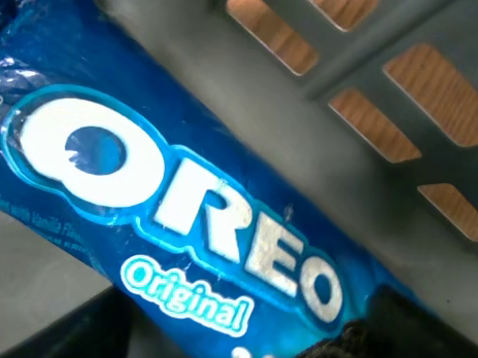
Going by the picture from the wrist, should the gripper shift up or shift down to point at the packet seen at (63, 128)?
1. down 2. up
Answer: 2
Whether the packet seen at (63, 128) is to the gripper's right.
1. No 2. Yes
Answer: 1
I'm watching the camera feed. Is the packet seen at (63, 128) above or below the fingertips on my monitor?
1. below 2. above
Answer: 2
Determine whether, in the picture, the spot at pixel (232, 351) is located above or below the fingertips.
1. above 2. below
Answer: 2
